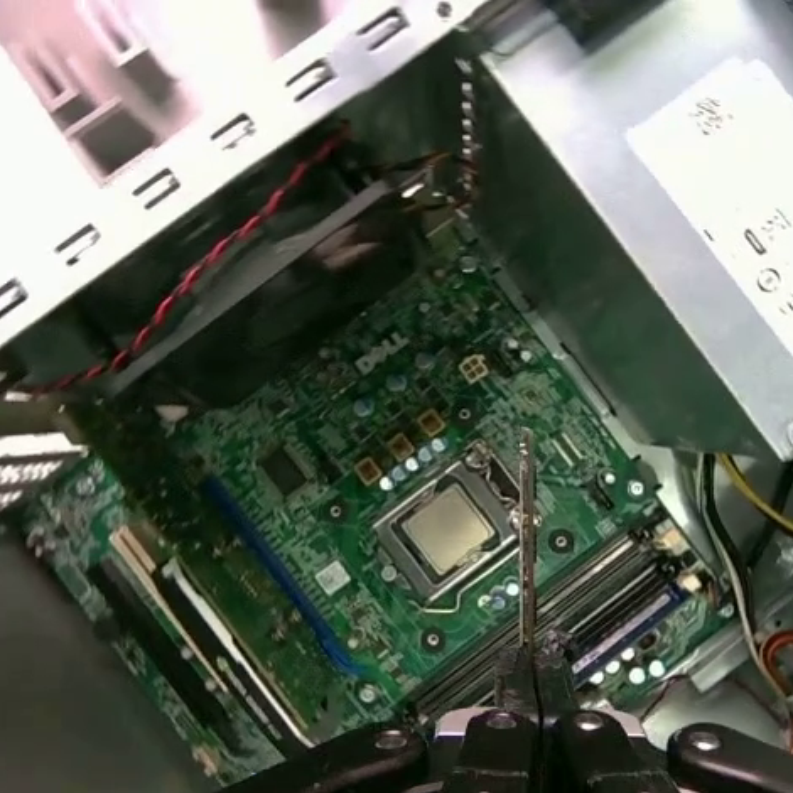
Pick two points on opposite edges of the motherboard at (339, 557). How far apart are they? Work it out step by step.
Actual span ≈ 24.8 cm
Edges: (127, 659), (608, 430)
Apparent span = √((608 - 127)² + (659 - 430)²) = 533 px
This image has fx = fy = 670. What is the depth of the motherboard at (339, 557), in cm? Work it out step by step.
Distance = focal length · actual span / apparent span = 670 · 24.8 / 533 = 31.2 cm
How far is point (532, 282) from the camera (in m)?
0.296
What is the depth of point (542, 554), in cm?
31.6
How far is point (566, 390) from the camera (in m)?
0.318
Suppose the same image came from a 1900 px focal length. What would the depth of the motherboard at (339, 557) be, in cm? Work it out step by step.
Distance = focal length · actual span / apparent span = 1900 · 24.8 / 533 = 88.4 cm
